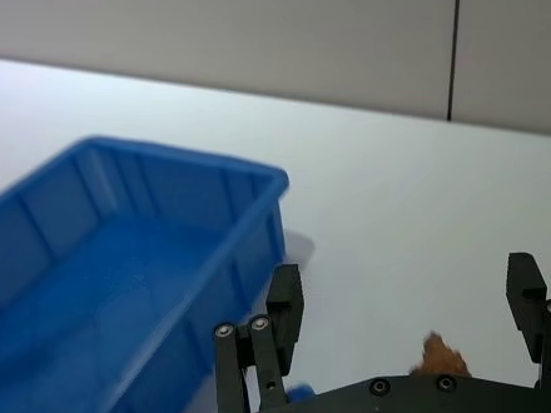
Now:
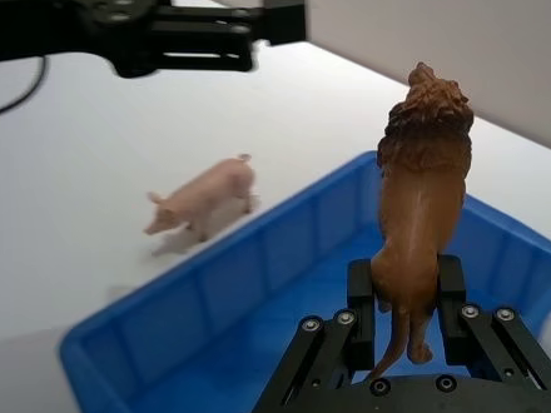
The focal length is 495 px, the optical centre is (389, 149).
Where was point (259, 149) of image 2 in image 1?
out of view
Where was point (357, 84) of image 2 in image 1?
[93, 92]
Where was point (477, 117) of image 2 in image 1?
[224, 91]
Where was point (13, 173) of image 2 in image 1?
out of view
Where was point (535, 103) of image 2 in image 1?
[267, 63]
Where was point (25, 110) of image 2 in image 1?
out of view
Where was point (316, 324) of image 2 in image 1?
on the gripper
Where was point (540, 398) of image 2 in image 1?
on the gripper
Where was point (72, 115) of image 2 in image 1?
out of view
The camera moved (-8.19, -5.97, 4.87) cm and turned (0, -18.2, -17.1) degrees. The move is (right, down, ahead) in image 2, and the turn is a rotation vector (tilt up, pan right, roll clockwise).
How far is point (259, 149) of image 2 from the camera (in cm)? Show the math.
In image 1: out of view, so can't triangulate
Estimated depth ≈ 50.3 cm
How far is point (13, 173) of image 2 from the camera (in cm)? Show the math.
In image 1: out of view, so can't triangulate
Estimated depth ≈ 44.7 cm
